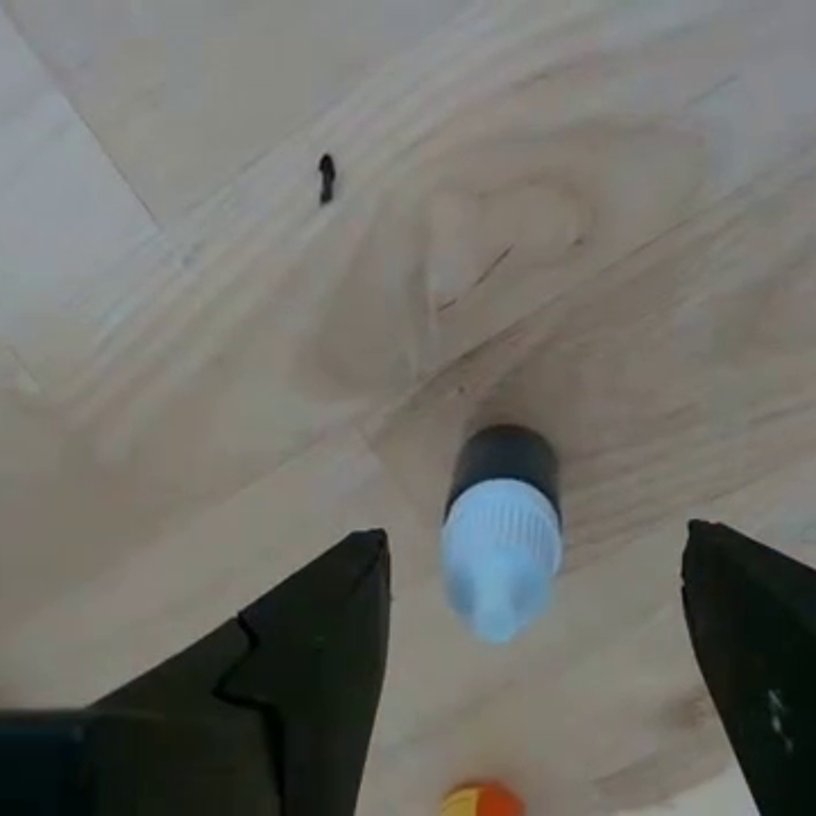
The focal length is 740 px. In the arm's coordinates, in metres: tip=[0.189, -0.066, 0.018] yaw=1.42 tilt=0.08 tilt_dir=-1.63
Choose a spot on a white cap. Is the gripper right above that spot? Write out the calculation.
White cap: at (502, 527)
Going straight down, the gripper lands at: (529, 543)
Error right in the image ≈ -0.004 m
Error up in the image ≈ 0.004 m
Image right, in the arm's axes = (cos(yaw), sin(yaw)) = (cos(1.42), sin(1.42)) = (0.150, 0.989)
Image up, in the arm's axes = (-sin(yaw), cos(yaw)) = (-0.989, 0.150)
Move = error right × image right + error up × image up = -0.004 × (0.150, 0.989) + 0.004 × (-0.989, 0.150) = (-0.005, -0.003) m
Goal = tip + move = (0.189, -0.066) + (-0.005, -0.003) = (0.184, -0.069) m
Distance to move = √((-0.005)² + (-0.003)²) = 0.006 m
Lined up (within 0.02 m)? 0.006 < 0.02, so yes
